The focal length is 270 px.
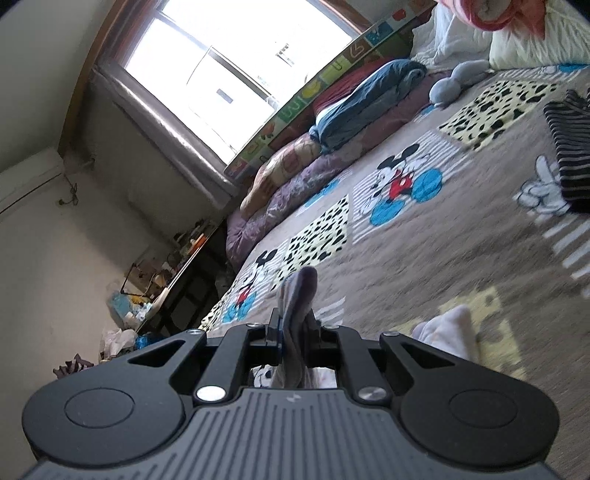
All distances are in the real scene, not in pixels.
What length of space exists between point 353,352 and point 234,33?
6.157 ft

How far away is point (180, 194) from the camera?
6.106 feet

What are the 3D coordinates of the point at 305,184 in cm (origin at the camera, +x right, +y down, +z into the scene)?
(5.4, -27.7, 114.3)

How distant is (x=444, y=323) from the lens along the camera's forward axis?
198 mm

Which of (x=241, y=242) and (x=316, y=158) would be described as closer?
(x=316, y=158)

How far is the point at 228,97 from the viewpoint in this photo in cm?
152.1

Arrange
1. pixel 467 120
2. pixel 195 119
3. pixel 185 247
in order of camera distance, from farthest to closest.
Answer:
pixel 185 247 > pixel 195 119 > pixel 467 120

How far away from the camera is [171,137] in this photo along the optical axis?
1.523m

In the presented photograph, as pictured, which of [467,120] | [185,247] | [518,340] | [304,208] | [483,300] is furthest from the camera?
[185,247]

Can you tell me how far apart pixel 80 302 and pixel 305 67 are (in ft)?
6.821

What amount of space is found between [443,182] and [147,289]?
6.281ft

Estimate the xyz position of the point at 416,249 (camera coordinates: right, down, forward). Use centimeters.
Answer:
(17.8, 0.0, 36.9)

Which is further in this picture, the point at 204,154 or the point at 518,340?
the point at 204,154

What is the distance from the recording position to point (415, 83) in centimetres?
82.1

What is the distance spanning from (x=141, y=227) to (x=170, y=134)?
3.099 ft

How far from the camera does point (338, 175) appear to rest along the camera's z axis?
104.2cm

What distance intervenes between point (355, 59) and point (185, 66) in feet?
3.627

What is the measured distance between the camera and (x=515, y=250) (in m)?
0.221

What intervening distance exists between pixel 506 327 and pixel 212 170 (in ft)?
5.593

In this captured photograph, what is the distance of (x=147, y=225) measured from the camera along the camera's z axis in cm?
214.4

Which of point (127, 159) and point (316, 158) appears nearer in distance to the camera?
point (316, 158)

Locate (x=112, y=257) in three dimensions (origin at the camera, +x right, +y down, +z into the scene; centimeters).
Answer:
(-136.8, 5.4, 177.3)

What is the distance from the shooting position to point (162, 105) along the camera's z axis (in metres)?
1.535
